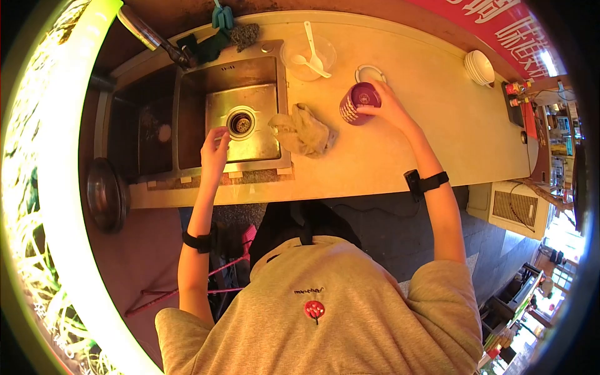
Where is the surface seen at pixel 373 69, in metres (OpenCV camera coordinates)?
(0.233, -0.354, 0.459)

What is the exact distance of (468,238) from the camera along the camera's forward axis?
1616mm

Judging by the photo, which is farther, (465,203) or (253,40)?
(465,203)

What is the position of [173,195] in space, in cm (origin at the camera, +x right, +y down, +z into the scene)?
(-38.0, 2.3, 51.4)

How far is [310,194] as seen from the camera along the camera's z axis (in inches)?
20.47

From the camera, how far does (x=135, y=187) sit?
50.2cm

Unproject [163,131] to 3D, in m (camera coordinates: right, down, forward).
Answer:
(-0.576, -0.251, 0.671)

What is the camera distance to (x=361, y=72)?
459mm

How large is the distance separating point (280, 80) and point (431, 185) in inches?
17.96

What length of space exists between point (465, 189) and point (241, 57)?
2097mm

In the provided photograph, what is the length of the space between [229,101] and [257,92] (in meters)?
0.12

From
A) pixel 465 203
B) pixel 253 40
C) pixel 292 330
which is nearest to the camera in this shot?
pixel 292 330

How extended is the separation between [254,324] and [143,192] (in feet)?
1.95

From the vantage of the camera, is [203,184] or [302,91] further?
[302,91]

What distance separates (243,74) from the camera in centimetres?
56.7

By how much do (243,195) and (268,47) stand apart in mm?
454

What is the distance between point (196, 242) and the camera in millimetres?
311

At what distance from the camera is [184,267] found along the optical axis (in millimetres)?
296

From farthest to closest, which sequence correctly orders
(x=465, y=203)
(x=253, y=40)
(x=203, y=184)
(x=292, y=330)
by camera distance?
(x=465, y=203) > (x=253, y=40) > (x=203, y=184) > (x=292, y=330)

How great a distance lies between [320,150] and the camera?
463mm

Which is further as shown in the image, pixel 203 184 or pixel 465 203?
pixel 465 203

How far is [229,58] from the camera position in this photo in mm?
468

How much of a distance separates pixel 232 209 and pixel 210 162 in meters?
1.13
